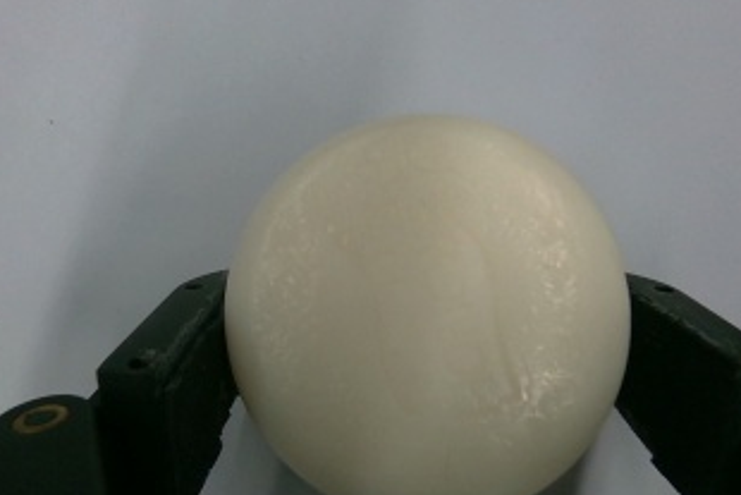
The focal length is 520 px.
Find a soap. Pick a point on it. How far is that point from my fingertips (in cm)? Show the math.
Where the fingertips would meet: at (419, 305), depth ≈ 11.4 cm
Soap: at (426, 304), depth ≈ 7.0 cm
Ahead = object depth − fingertip depth = 7.0 − 11.4 = -4.4 cm
Right of the fingertips ≈ -0.3 cm
Down from the fingertips ≈ -0.3 cm
Distance = √(ahead² + right² + down²) = √((-4.4)² + (-0.3)² + (-0.3)²) = 4.4 cm
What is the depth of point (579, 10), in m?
0.12
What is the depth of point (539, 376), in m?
0.07
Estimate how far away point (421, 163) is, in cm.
7.3
